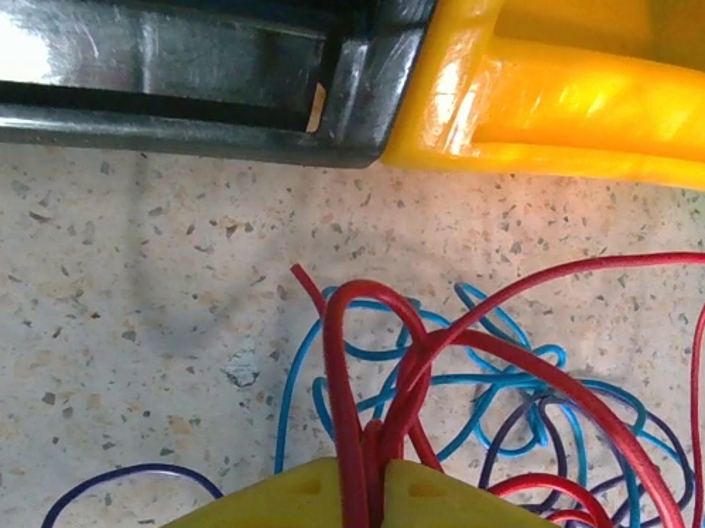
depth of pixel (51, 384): 4 inches
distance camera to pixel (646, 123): 5 inches
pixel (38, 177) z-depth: 5 inches
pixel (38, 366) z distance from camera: 4 inches
